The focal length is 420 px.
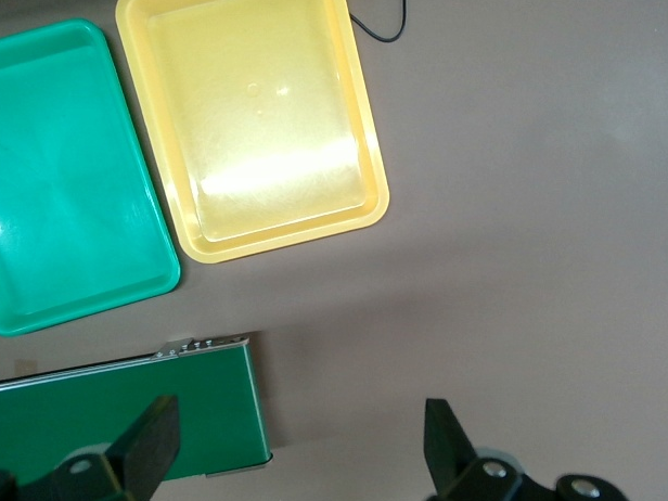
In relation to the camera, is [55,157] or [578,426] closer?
[55,157]

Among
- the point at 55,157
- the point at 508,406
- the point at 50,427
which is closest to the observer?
the point at 50,427

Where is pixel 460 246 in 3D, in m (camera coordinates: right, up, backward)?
(0.167, 0.005, -0.556)

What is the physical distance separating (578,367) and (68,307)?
68.9cm

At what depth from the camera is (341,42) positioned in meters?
0.504

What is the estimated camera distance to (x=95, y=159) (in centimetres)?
52.3

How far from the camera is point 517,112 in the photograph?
1.775ft

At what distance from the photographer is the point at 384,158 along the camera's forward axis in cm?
53.9

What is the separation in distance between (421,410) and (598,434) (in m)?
0.262

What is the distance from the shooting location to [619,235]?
0.564 metres

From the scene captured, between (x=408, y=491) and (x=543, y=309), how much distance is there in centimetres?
32.0

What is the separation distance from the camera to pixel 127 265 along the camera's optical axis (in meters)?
0.538

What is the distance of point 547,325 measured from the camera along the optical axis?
0.573 m

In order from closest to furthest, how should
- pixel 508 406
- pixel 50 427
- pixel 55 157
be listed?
pixel 50 427 → pixel 55 157 → pixel 508 406

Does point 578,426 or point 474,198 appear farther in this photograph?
point 578,426

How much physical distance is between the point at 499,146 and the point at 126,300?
1.693 ft

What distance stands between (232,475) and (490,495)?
1.882 feet

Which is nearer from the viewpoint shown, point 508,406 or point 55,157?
point 55,157

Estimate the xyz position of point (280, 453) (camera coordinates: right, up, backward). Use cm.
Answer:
(-7.4, -28.2, -57.5)

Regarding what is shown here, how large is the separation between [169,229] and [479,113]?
42.5 centimetres

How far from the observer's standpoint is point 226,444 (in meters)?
0.498

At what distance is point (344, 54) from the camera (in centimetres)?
50.4

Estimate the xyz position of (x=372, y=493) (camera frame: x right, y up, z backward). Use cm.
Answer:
(5.5, -34.6, -58.8)
